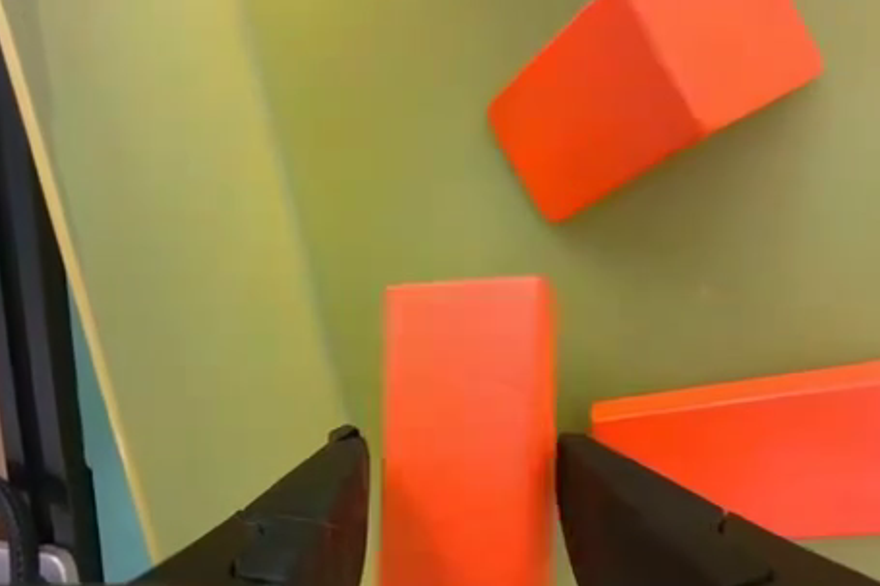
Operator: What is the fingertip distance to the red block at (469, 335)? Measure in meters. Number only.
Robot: 0.023
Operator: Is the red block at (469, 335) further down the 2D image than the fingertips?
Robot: no
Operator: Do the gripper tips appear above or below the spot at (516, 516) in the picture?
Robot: above
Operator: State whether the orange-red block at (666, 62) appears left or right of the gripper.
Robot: right
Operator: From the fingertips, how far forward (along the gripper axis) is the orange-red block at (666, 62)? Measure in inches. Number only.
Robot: 0.5
